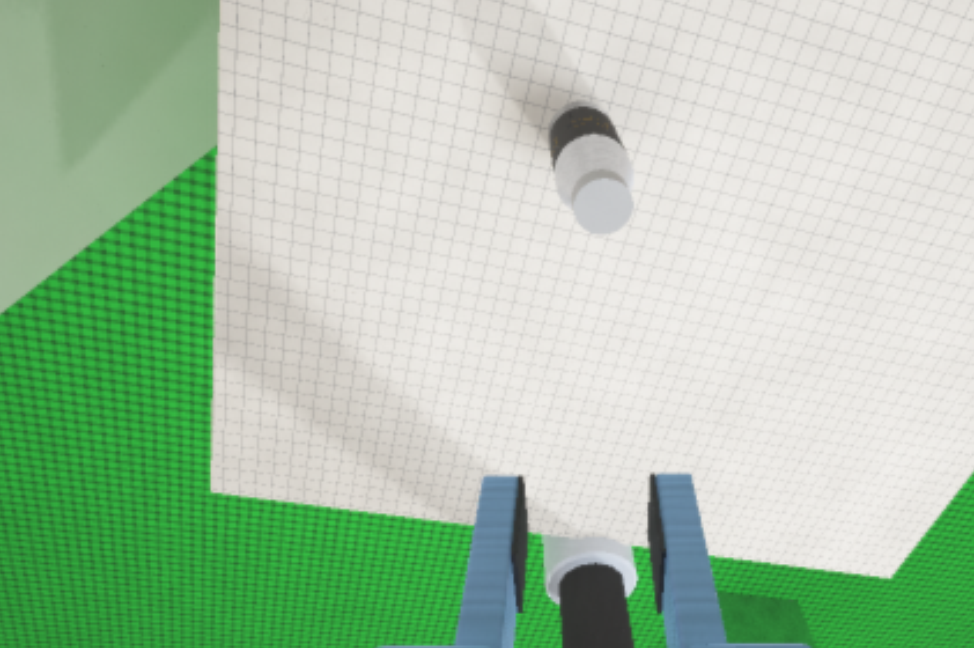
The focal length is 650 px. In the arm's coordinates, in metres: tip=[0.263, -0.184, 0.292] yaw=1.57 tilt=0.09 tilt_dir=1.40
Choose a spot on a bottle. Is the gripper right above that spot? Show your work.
Bottle: pixel (591, 167)
Going straight down, the gripper lands at: (537, 108)
Error right in the picture ≈ 0.024 m
Error up in the picture ≈ -0.003 m
Picture right, in the arm's axes = (cos(yaw), sin(yaw)) = (cos(1.57), sin(1.57)) = (0.001, 1.000)
Picture up, in the arm's axes = (-sin(yaw), cos(yaw)) = (-1.000, 0.001)
Move = error right · picture right + error up · picture up = 0.024 · (0.001, 1.000) + (-0.003) · (-1.000, 0.001) = (0.003, 0.024) m
Goal = tip + move = (0.263, -0.184) + (0.003, 0.024) = (0.266, -0.160) m
Length of the move = √(0.003² + 0.024²) = 0.024 m
Lined up (within 0.02 m)? 0.024 ≥ 0.02, so no
